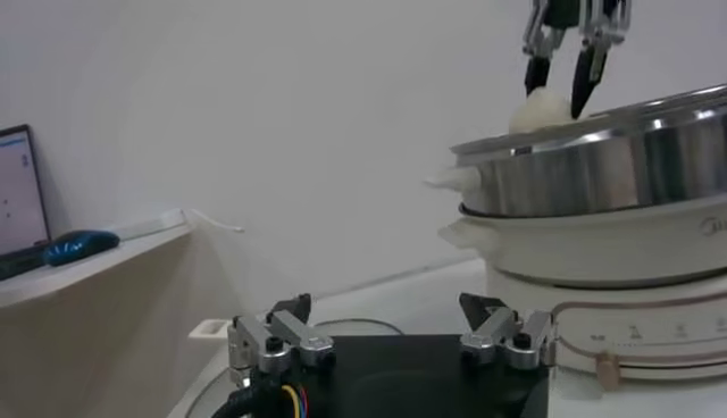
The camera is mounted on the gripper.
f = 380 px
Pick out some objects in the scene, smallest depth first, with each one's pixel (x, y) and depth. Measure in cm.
stainless steel steamer pot: [668, 150], 26.7 cm
white electric cooker: [612, 224], 28.5 cm
blue computer mouse: [75, 245], 48.4 cm
laptop: [24, 232], 68.2 cm

